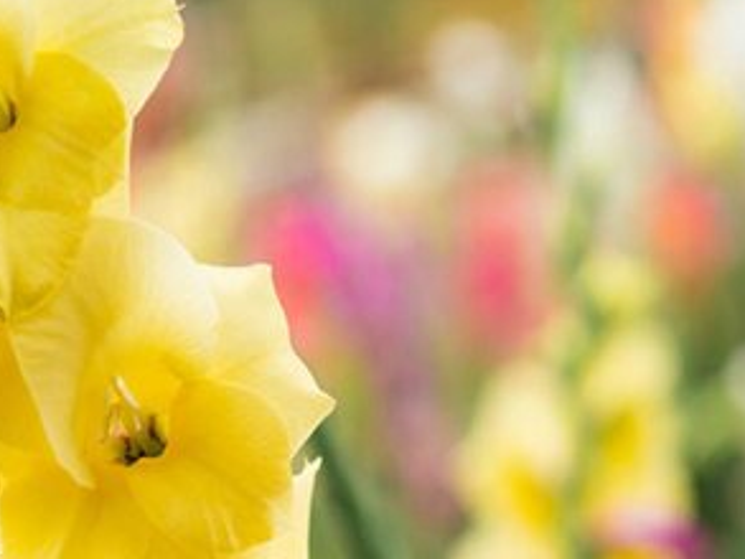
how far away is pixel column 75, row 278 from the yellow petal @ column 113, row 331 about 19 mm
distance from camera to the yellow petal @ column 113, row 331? about 751 mm
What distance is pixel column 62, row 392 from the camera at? about 739 mm
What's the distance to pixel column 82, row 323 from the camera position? about 746 mm
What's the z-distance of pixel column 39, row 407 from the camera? about 740 mm
